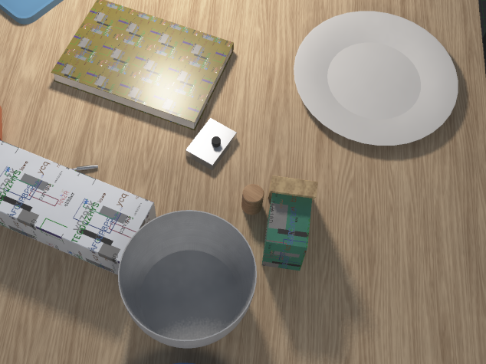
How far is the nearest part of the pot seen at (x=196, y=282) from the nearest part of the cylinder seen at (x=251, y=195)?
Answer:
~2.5 inches
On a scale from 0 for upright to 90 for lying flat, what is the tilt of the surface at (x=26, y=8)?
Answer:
~90°
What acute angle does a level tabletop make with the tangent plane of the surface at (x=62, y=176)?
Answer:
~0°
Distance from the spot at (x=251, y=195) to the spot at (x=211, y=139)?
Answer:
~4.6 inches
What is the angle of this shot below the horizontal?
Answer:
~62°
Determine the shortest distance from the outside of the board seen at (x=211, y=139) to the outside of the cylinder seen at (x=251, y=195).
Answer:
~2.5 inches
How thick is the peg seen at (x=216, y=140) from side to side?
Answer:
~0.5 inches
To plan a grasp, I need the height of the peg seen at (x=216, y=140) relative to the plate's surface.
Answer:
~0.4 inches
